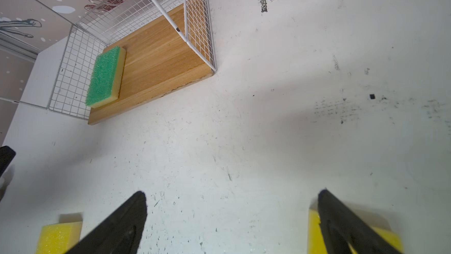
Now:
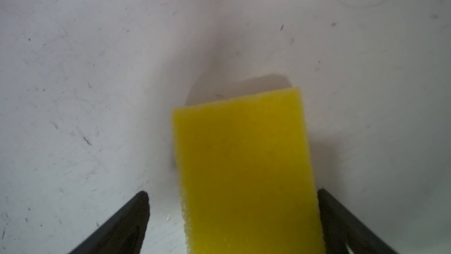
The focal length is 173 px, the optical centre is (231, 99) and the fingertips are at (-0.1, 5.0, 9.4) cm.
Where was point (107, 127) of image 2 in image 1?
[245, 176]
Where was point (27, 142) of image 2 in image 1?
[195, 159]
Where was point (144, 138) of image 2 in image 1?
[265, 194]
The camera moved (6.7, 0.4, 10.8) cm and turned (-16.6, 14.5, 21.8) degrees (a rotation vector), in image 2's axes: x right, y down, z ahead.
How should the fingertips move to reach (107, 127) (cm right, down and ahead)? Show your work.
In image 1: (245, 176)
Lens distortion: small
Without the rotation = (245, 176) rotated by (16.6, -14.5, -21.8) degrees = (219, 120)
Shift in x = 219 - 107 = 112 px
Pixels from centre = 219 - 231 = -12 px
Depth = (focal length × move right - pixels from centre × move ahead) / shift = (173 × 6.7 - (-12) × 10.8) / 112 = (1159.1 - (-129.6)) / 112 = 1288.7 / 112 = 11.5 cm
Right of the camera ≈ -8.3 cm
Down from the camera ≈ 1.7 cm
Offset = (right, down, depth) - fingertips = (-8.3, 1.7, 11.5) - (-0.1, 5.0, 9.4) = (-8.2, -3.3, 2.1) cm
Between the fingers? no
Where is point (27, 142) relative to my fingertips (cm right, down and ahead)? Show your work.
In image 1: (195, 159)
Lens distortion: small
Without the rotation = (195, 159) rotated by (16.6, -14.5, -21.8) degrees = (167, 127)
Shift in x = 167 - 27 = 140 px
Pixels from centre = 167 - 231 = -64 px
Depth = (focal length × move right - pixels from centre × move ahead) / shift = (173 × 6.7 - (-64) × 10.8) / 140 = (1159.1 - (-691.2)) / 140 = 1850.3 / 140 = 13.2 cm
Right of the camera ≈ -15.7 cm
Down from the camera ≈ 3.0 cm
Offset = (right, down, depth) - fingertips = (-15.7, 3.0, 13.2) - (-0.1, 5.0, 9.4) = (-15.6, -2.0, 3.8) cm
Between the fingers? no
